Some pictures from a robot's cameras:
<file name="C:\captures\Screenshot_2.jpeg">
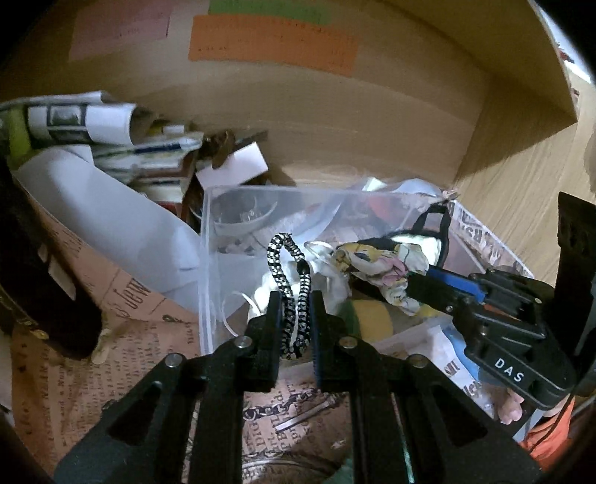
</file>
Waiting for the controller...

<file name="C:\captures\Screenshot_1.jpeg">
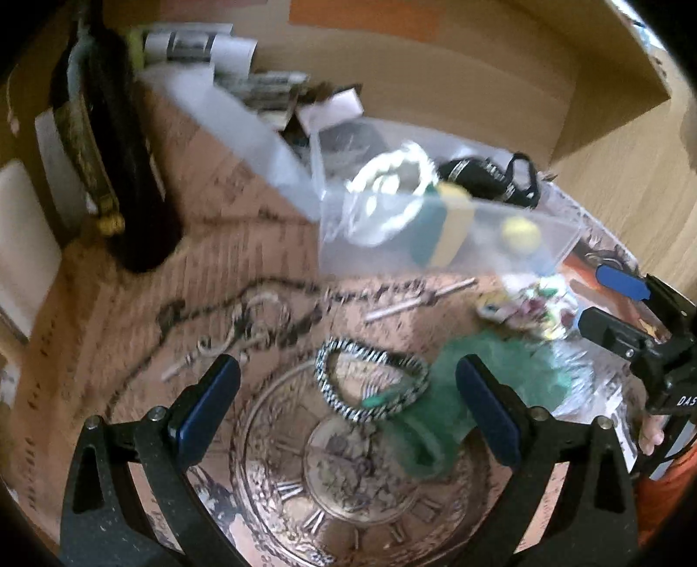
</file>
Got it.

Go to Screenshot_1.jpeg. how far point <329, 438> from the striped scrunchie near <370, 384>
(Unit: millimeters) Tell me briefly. Approximately 40 millimeters.
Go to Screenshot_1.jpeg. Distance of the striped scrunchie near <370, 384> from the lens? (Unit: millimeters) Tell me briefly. Roughly 142 millimeters from the viewpoint.
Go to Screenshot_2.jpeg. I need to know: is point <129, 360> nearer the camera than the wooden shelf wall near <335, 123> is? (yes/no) yes
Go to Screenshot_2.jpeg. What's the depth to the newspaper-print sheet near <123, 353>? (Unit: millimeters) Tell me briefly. Approximately 132 millimeters.
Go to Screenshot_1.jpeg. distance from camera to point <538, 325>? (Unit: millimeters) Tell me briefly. Roughly 138 millimeters from the viewpoint.
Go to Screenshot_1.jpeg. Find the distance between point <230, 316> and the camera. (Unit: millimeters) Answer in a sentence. That's 159 millimeters.
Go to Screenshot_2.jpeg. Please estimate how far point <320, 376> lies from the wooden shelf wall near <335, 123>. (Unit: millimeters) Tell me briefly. About 306 millimeters, straight-line.
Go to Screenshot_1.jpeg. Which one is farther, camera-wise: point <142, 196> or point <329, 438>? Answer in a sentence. The farther one is point <142, 196>.
